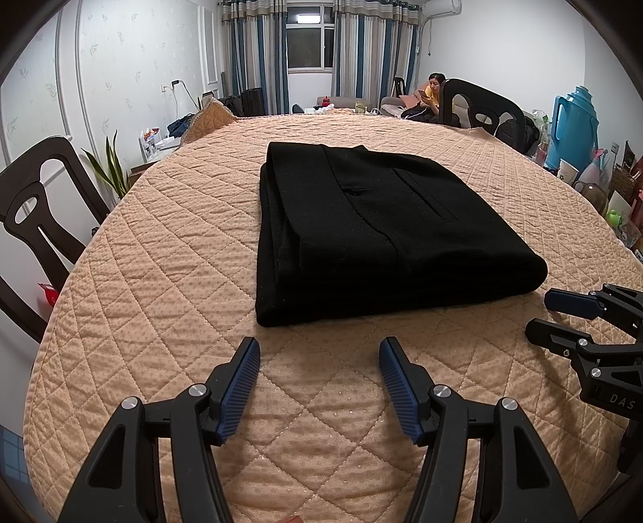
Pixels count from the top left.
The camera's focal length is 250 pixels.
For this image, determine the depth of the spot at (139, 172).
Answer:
Somewhere near 129.6 cm.
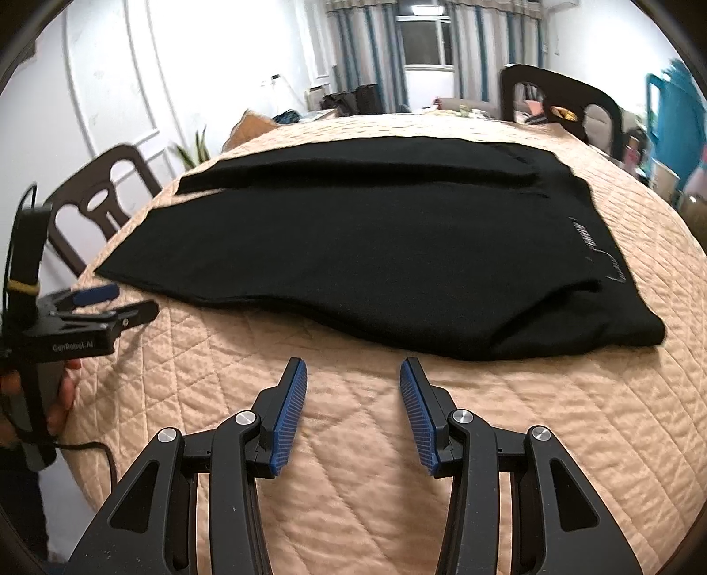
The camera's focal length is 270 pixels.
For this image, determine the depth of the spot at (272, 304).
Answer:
Somewhere near 15.2 cm.
